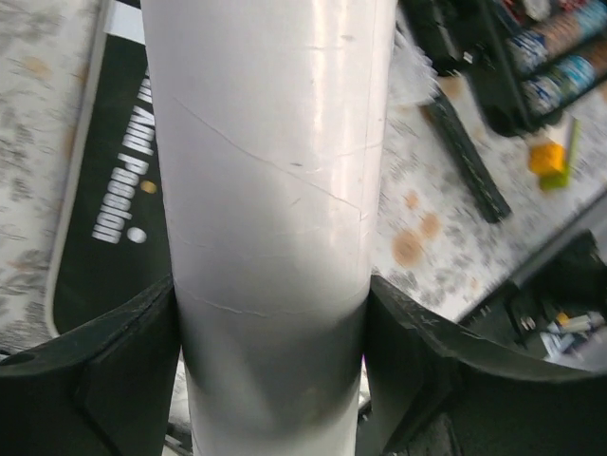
| farthest of pixel (x=324, y=289) and pixel (x=490, y=201) | pixel (x=490, y=201) |
| pixel (x=61, y=108) depth estimate | 30 centimetres |
| distance camera to pixel (x=494, y=181) | 49 centimetres |
| distance from camera to pixel (x=16, y=332) | 28 centimetres |
